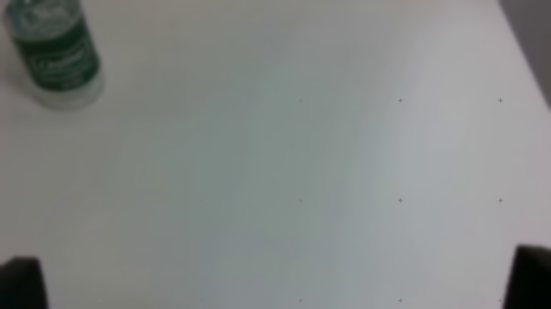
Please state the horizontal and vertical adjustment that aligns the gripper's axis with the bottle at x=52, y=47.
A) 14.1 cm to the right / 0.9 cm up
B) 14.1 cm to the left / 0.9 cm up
B) 14.1 cm to the left / 0.9 cm up
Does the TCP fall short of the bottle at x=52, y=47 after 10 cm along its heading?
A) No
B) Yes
B) Yes
